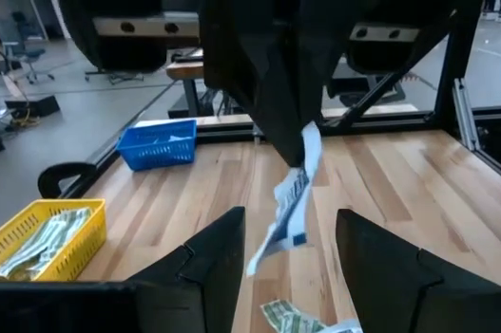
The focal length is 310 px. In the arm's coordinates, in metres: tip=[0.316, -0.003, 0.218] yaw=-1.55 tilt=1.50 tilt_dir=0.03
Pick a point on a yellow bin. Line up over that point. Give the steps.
Yellow bin: pixel (0, 246)
Going straight down, the gripper lands at: (295, 227)
Offset right in the image ≈ -0.359 m
Offset up in the image ≈ 0.216 m (measured in the arm's xy plane; from this camera angle, the point appears below the landing spot)
Image right, in the arm's axes = (cos(yaw), sin(yaw)) = (cos(-1.55), sin(-1.55)) = (0.021, -1.000)
Image up, in the arm's axes = (-sin(yaw), cos(yaw)) = (1.000, 0.021)
Move = offset right · image right + offset up · image up = -0.359 · (0.021, -1.000) + 0.216 · (1.000, 0.021) = (0.208, 0.364) m
New position = tip + move = (0.316, -0.003) + (0.208, 0.364) = (0.524, 0.361) m
Distance to move = √(0.208² + 0.364²) = 0.419 m
Lined up already (within 0.02 m)? 0.419 ≥ 0.02, so no
